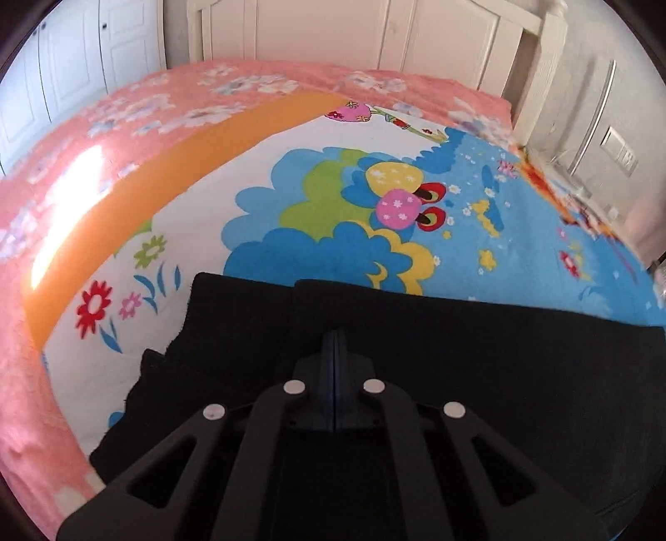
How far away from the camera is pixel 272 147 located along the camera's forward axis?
24.5 centimetres

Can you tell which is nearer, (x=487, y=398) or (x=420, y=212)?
(x=487, y=398)

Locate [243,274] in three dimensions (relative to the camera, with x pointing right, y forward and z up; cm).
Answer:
(-5.7, 15.8, 0.0)

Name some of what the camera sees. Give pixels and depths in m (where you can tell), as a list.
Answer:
- cartoon blanket (316, 249): 0.176 m
- pink flowered bedspread (124, 104)
- white headboard (374, 33)

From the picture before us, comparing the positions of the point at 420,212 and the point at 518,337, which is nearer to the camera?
the point at 518,337

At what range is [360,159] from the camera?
25.7 cm

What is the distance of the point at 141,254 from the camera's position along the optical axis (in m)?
0.151

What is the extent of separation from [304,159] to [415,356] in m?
0.210

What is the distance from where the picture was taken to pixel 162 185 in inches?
7.90

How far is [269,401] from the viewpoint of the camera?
6.9cm

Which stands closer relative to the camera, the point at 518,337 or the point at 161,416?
the point at 161,416

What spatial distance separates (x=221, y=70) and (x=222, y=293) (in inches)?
37.38

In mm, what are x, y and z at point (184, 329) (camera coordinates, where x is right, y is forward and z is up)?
(-76, 115, -29)

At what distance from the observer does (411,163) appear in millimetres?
274

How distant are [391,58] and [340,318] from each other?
0.852 m

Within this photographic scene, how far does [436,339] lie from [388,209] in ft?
0.424

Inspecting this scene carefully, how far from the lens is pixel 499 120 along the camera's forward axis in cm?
40.6

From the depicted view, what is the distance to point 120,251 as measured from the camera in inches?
5.88
